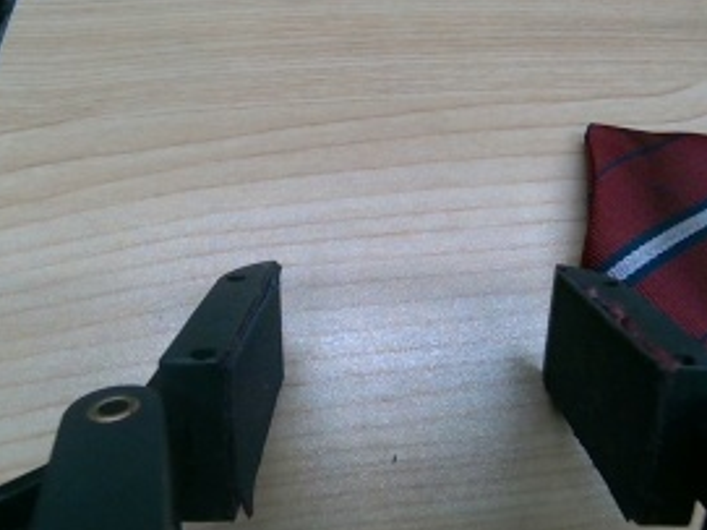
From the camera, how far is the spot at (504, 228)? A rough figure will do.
5 inches
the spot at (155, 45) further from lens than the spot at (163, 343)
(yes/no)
Yes
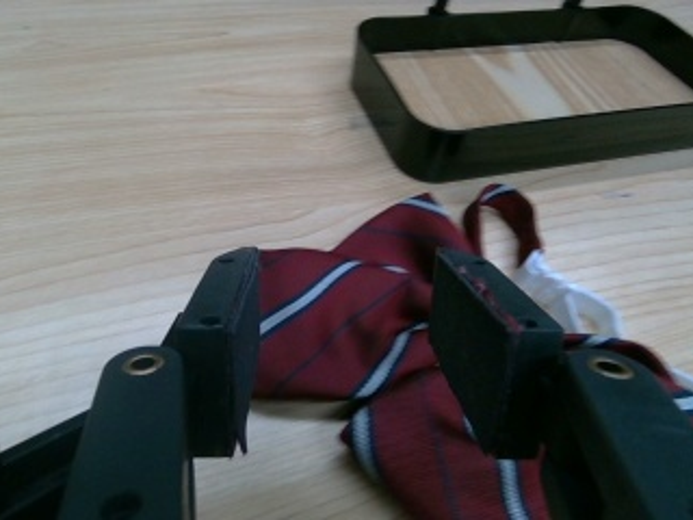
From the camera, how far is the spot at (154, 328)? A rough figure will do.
6 inches
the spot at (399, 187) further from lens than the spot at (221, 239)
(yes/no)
Yes
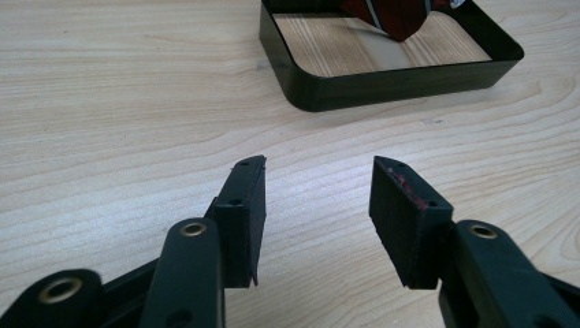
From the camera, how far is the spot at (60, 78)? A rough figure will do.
7 inches
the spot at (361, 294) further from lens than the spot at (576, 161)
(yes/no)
No
